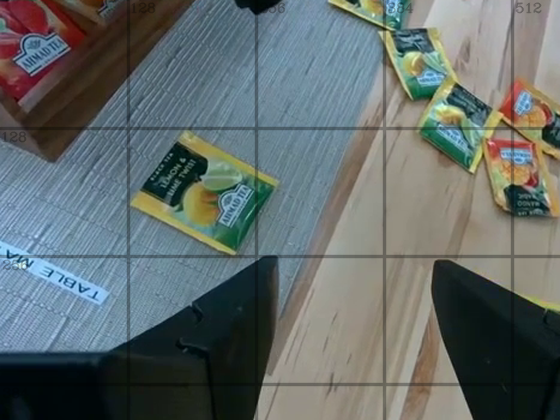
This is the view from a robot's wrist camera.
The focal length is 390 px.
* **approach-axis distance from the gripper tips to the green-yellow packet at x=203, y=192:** 157 mm
